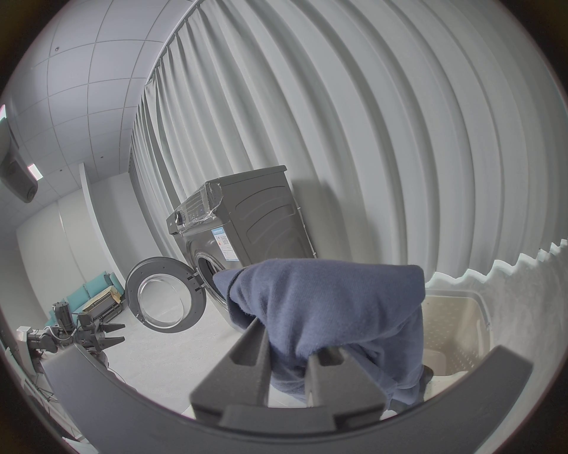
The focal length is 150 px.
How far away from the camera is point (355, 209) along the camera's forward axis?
76.9 centimetres

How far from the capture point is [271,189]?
0.585m

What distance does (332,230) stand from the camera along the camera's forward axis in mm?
908

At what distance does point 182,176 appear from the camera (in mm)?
1374

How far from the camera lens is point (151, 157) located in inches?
55.16

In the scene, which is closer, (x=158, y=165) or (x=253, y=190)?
(x=253, y=190)

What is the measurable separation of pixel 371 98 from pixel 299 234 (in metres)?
0.716

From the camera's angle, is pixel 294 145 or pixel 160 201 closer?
pixel 294 145

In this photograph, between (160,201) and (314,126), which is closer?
(314,126)

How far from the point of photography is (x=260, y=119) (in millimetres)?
837

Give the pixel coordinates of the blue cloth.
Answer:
(332, 302)

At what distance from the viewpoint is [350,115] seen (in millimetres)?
593

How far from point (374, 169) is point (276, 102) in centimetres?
63.4

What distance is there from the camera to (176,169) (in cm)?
140.5

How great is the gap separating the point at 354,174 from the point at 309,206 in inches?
11.82

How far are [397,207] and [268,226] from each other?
61.4 centimetres

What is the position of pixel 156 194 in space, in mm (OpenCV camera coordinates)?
(-1713, -426, 1663)

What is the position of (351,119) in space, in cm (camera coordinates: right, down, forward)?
(31.7, -50.5, 60.0)
